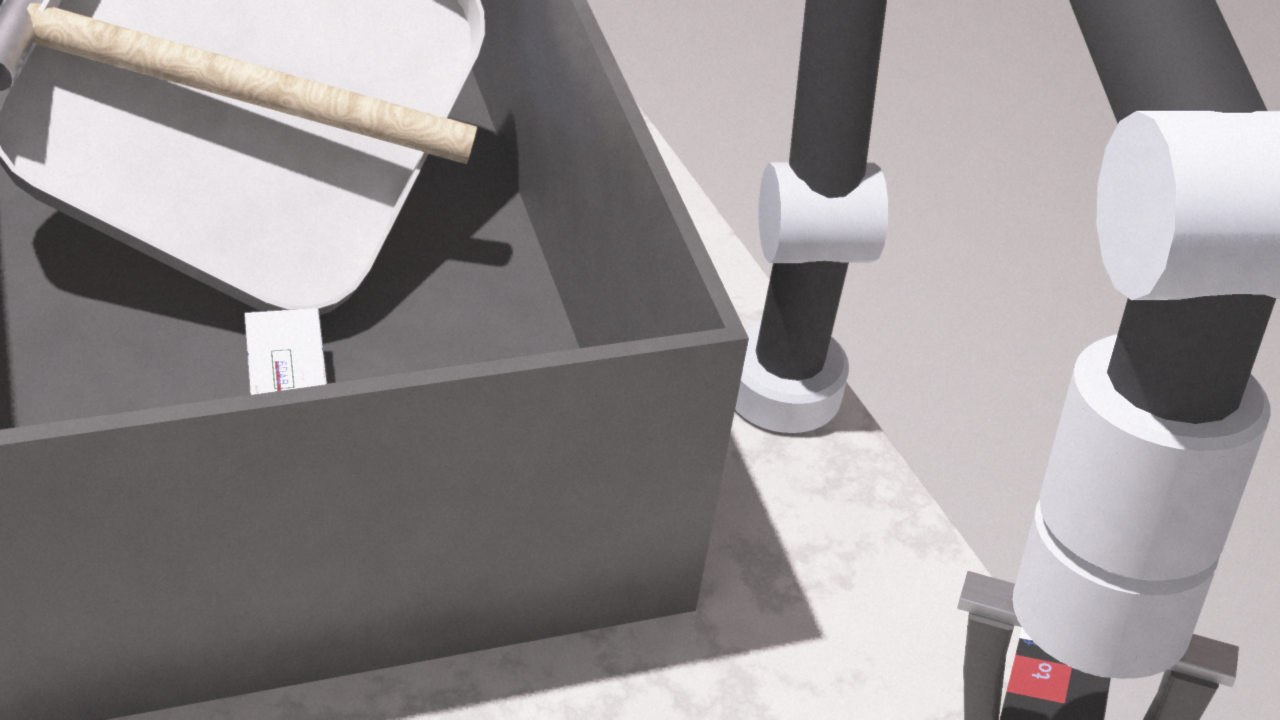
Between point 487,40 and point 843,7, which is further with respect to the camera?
point 487,40

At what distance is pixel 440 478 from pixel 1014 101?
233.8cm

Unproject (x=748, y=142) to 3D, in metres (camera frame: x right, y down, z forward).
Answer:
(0.175, -0.350, 2.907)

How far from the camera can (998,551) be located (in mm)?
2341

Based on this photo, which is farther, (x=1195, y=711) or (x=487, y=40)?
(x=487, y=40)

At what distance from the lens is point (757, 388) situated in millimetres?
1133

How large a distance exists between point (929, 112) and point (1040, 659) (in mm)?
2336

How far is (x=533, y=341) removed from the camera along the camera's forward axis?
1.186 m

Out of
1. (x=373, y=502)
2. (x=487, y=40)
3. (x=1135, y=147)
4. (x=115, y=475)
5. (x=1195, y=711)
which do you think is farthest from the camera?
(x=487, y=40)

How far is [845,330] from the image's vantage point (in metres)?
2.613

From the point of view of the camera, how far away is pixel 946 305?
2.673 meters

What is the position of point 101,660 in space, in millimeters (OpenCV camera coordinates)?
(-274, 153, 919)

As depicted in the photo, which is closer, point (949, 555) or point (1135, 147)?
point (1135, 147)

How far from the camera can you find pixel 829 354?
3.799ft

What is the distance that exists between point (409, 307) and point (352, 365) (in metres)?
0.065

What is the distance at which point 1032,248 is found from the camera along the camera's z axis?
2.787 m

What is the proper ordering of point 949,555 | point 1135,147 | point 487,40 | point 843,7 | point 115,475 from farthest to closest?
point 487,40, point 949,555, point 843,7, point 115,475, point 1135,147

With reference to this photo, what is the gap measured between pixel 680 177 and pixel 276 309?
332 mm

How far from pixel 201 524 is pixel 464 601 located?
164 mm

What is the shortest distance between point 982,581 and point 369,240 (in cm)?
61.3

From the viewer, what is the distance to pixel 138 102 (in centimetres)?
116.5

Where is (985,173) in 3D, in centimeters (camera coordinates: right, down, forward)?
(55.7, -30.1, 291.1)

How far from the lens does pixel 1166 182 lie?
0.543 metres
